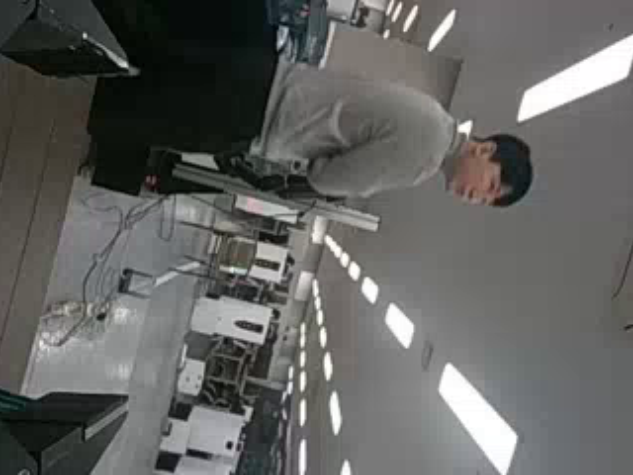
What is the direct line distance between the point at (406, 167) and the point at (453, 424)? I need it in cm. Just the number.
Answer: 246.6
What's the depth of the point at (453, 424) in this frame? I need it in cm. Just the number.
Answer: 298.0
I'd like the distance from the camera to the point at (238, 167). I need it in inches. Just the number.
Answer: 86.8
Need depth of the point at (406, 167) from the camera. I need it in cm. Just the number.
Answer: 118.6
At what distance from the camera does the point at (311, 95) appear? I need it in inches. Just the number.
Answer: 46.8
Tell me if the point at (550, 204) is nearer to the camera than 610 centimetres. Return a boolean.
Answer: True
